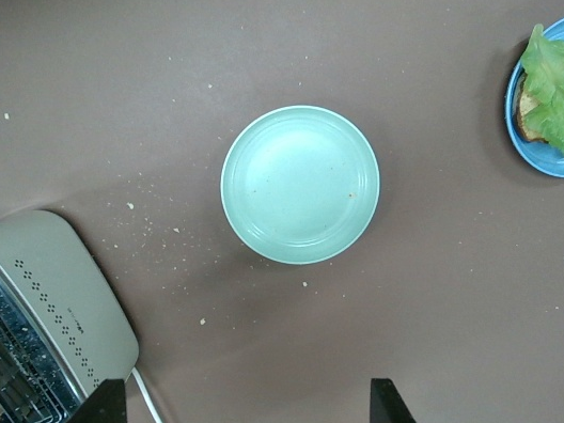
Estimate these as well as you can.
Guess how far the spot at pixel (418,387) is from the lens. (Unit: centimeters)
About 61.0 centimetres.

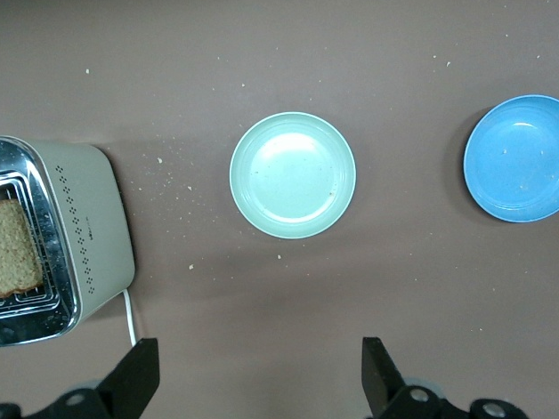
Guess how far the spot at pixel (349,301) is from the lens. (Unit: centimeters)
About 58.7 centimetres.

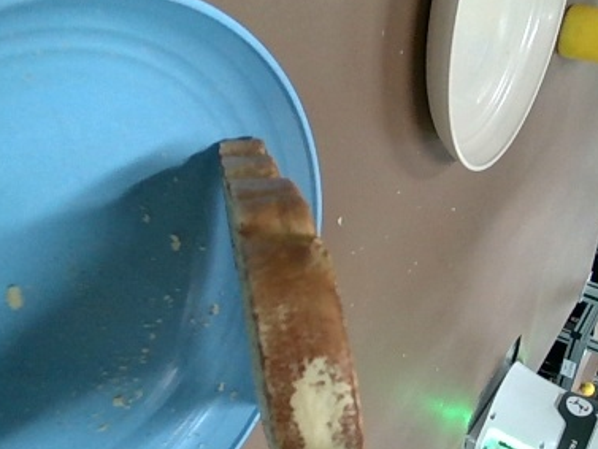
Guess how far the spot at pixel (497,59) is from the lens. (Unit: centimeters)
About 42.9 centimetres.

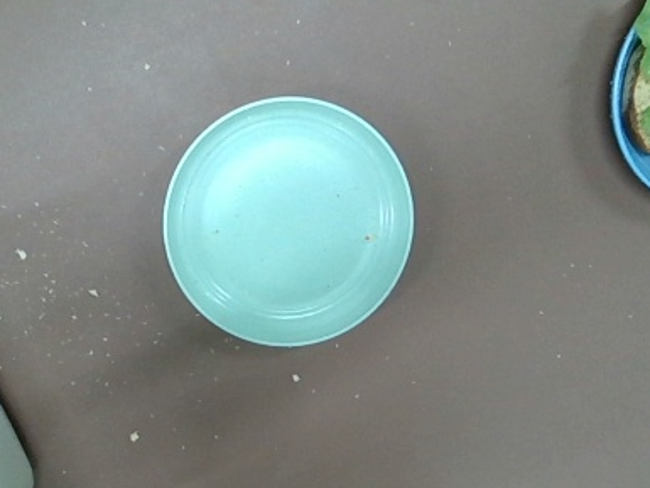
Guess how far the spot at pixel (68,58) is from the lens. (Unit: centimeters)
About 49.0 centimetres.

